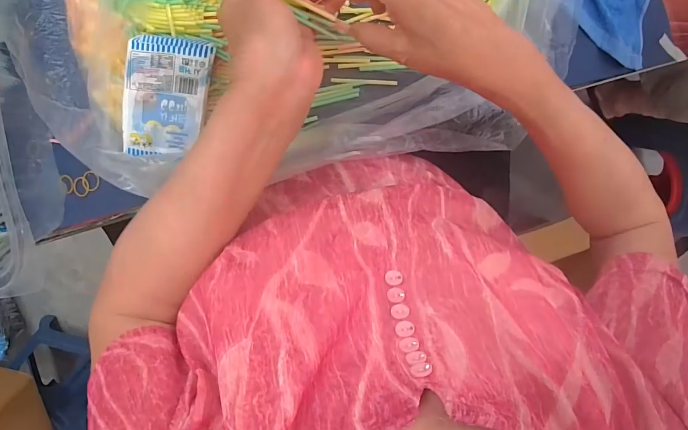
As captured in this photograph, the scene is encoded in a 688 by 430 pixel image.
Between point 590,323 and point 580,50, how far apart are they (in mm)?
357

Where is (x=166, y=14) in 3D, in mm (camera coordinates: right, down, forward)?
(-153, -171, 280)

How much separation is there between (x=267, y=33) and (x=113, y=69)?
0.17 m

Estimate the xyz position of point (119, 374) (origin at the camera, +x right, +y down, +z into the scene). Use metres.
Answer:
(-0.136, 0.105, 0.201)

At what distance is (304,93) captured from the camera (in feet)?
0.82

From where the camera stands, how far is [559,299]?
0.23m

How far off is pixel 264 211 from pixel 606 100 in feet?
2.97

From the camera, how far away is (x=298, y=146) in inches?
12.56

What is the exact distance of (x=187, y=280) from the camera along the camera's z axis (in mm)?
252

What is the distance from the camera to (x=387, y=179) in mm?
328

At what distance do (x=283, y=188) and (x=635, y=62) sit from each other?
0.48m

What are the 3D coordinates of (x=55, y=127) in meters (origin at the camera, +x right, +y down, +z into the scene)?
(-0.254, -0.070, 0.270)

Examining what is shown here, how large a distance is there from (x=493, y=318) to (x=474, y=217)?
0.13 m

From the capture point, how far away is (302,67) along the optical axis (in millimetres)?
242

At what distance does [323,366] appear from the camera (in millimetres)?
199

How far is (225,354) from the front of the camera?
190mm

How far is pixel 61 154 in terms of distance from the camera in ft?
1.08
